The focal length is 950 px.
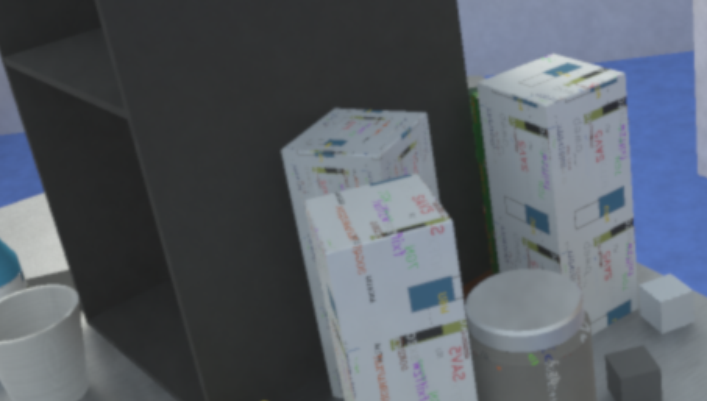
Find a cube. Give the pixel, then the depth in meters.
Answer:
(634, 378), 0.635 meters

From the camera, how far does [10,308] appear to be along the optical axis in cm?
78.5

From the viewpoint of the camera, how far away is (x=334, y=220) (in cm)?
53.8

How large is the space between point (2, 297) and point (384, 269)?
0.419 metres

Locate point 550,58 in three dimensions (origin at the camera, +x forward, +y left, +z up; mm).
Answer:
(714, -150, 108)

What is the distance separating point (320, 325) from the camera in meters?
0.690

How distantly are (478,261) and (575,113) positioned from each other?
21.5cm

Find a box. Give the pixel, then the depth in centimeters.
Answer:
[564, 178], 66.2 centimeters

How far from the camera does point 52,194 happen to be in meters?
0.818

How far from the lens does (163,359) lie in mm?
792

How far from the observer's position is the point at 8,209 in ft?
3.734

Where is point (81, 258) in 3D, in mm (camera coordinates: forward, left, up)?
(850, 234, -49)

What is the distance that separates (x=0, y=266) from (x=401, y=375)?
0.405m

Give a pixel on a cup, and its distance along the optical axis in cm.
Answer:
(41, 358), 73.5 cm

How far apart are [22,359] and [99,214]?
0.522 feet

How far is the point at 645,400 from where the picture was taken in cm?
64.5

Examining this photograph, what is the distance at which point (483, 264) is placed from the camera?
83.1cm
